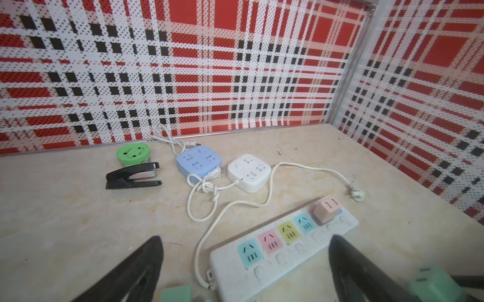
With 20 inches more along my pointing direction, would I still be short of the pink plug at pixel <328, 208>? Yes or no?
no

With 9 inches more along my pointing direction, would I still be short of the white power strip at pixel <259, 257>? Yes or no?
no

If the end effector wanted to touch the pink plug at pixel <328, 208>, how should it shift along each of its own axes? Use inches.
6.1 inches to the right, 5.7 inches down, 6.8 inches forward

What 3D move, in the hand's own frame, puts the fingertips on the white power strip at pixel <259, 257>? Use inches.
1.0 inches to the right, 7.2 inches down, 4.4 inches forward

